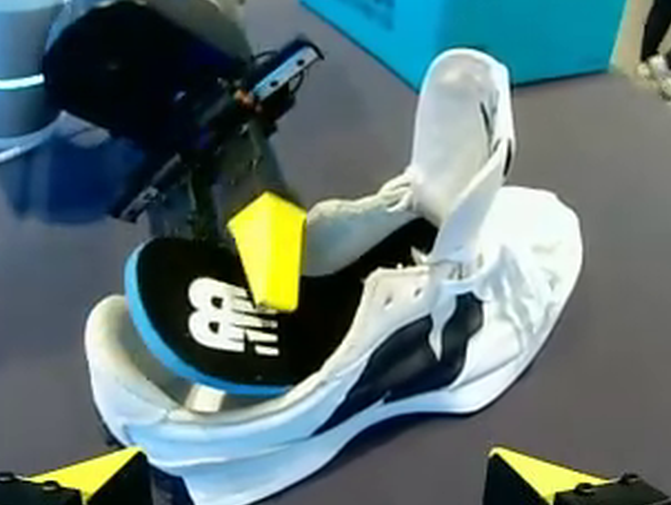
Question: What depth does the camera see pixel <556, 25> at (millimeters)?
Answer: 431 millimeters

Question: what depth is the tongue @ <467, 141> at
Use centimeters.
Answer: 18.3 centimeters

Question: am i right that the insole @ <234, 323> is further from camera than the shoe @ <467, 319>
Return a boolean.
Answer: false

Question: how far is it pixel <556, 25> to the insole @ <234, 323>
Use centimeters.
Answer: 47.5 centimeters

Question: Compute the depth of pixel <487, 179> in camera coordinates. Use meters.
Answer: 0.146 meters

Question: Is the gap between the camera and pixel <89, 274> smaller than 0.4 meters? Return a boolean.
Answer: true

